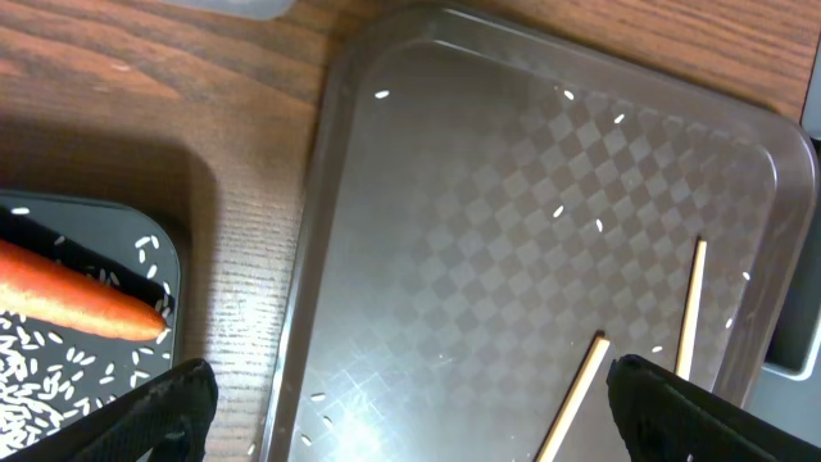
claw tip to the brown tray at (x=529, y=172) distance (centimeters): 15.7
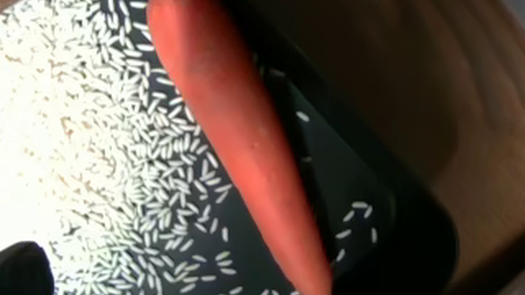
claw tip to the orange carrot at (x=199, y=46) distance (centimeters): 10.3
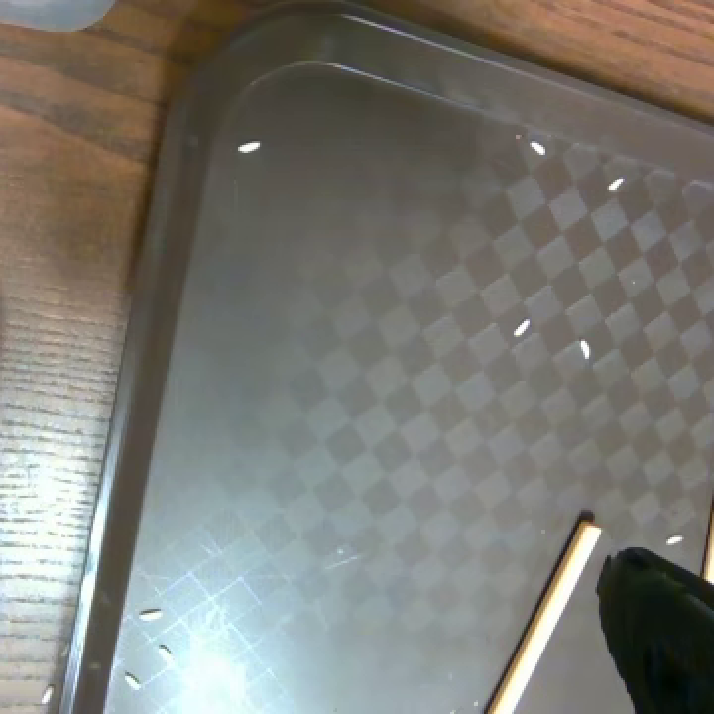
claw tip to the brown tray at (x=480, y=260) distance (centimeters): 15.9
